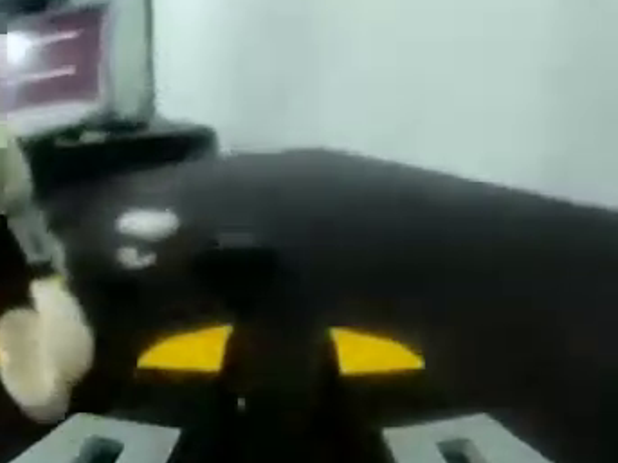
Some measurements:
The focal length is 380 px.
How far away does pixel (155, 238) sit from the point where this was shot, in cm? 35 centimeters
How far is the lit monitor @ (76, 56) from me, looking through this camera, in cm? 64 centimeters
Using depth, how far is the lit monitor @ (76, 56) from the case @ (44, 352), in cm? 75 centimeters
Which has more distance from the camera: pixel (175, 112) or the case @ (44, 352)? pixel (175, 112)
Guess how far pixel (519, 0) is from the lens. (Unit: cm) 39 centimeters
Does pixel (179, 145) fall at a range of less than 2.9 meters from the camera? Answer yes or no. yes
